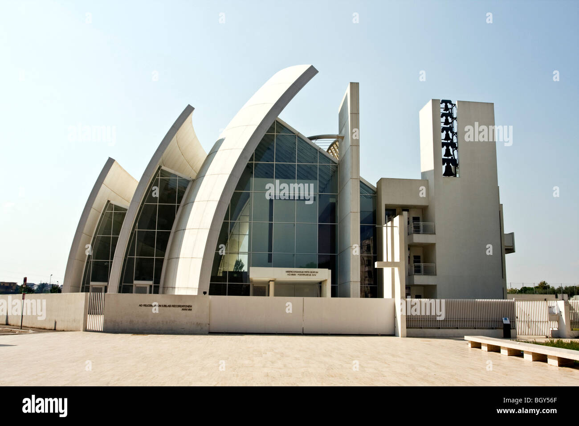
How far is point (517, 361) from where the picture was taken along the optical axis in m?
13.2

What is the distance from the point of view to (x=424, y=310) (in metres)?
21.0

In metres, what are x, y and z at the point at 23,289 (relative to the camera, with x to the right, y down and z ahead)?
(-13.87, 4.01, 25.02)

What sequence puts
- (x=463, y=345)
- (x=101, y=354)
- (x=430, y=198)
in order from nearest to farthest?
(x=101, y=354), (x=463, y=345), (x=430, y=198)

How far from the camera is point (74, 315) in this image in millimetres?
20281

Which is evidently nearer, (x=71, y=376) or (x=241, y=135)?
(x=71, y=376)

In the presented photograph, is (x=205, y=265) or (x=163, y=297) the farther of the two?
(x=205, y=265)

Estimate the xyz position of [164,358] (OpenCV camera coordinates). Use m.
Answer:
(-3.17, 3.69, 12.12)

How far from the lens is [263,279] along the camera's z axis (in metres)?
25.4

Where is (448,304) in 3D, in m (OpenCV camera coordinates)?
(7.03, 4.03, 21.22)

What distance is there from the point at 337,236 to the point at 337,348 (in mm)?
13654

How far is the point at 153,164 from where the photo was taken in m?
27.4

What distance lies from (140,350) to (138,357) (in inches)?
70.2

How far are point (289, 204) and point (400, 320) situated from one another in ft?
35.5

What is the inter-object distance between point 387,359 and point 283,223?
53.2 ft

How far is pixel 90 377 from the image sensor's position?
9258 millimetres

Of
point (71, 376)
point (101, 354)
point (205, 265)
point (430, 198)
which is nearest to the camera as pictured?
point (71, 376)

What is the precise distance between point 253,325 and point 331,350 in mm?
6269

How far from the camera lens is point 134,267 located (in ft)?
93.9

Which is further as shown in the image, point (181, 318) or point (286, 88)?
point (286, 88)

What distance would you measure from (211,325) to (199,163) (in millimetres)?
18056

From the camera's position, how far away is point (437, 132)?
1316 inches

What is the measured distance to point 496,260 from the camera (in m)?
31.9
